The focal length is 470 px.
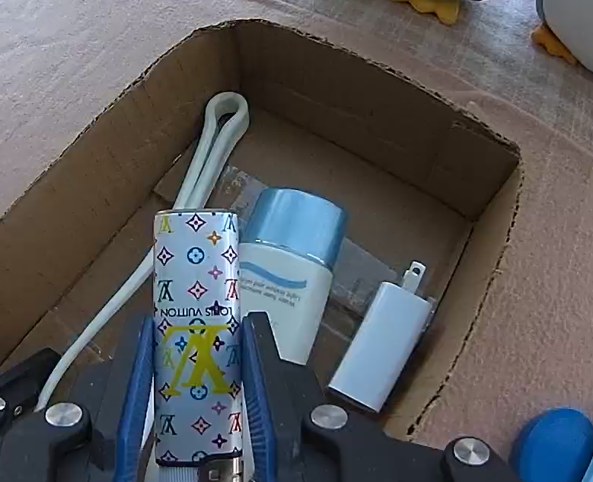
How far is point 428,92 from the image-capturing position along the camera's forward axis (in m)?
0.196

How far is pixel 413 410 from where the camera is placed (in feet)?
0.497

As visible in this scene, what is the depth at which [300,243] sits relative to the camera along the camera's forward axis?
0.194 meters

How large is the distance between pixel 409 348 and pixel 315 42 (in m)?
0.141

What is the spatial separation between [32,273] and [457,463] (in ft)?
0.627

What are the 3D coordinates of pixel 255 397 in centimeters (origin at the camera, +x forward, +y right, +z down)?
(9.3, -0.7, 3.2)

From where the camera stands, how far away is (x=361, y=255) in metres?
0.228

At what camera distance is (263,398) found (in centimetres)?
9.0

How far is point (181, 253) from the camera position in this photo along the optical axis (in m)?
0.114

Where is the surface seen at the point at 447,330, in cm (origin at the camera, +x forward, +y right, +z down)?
(17.7, 6.0, 3.5)

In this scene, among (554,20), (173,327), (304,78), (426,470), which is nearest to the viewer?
(426,470)

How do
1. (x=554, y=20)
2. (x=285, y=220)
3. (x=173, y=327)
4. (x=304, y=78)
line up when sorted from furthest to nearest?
(x=554, y=20), (x=304, y=78), (x=285, y=220), (x=173, y=327)

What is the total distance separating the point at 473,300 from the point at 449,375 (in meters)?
0.033

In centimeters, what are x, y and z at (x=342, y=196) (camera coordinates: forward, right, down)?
(24.2, 2.4, -2.3)

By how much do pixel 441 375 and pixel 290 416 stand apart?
0.273 ft

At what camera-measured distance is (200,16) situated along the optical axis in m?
0.307

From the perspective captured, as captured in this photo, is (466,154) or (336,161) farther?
(336,161)

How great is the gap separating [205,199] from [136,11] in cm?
18.9

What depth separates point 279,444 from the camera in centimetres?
7.8

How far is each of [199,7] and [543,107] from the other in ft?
0.846

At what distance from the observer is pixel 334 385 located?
171mm

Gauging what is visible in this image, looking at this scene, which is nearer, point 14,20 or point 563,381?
point 563,381

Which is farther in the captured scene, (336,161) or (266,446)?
(336,161)
